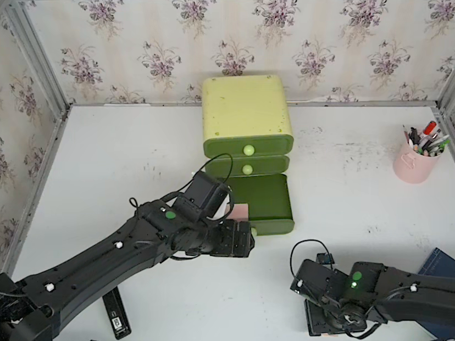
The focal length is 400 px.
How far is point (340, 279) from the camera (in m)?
0.66
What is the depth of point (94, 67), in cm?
116.1
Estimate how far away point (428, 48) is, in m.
1.13
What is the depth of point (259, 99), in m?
0.93
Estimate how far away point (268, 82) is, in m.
0.97
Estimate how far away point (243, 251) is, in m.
0.72
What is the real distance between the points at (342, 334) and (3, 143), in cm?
87.2
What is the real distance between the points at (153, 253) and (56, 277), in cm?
12.9
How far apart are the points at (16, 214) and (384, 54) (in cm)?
109.7
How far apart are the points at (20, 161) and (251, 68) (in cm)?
67.5
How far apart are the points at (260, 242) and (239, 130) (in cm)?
27.2
